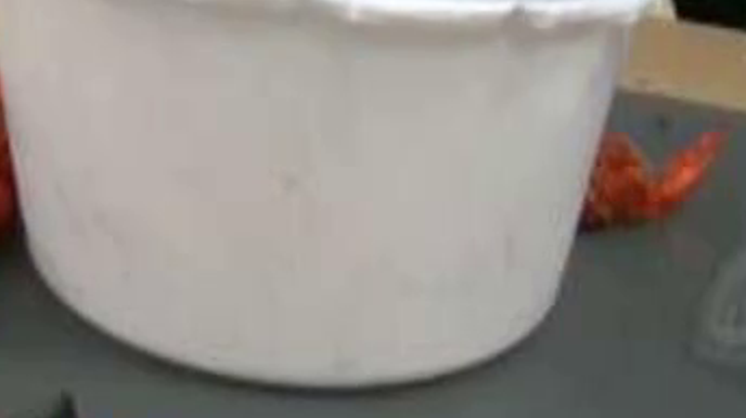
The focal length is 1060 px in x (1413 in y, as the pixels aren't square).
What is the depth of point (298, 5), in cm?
25.2
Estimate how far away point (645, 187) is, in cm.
44.8
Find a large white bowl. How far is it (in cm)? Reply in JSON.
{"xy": [313, 85], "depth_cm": 26.3}
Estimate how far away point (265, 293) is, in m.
0.289
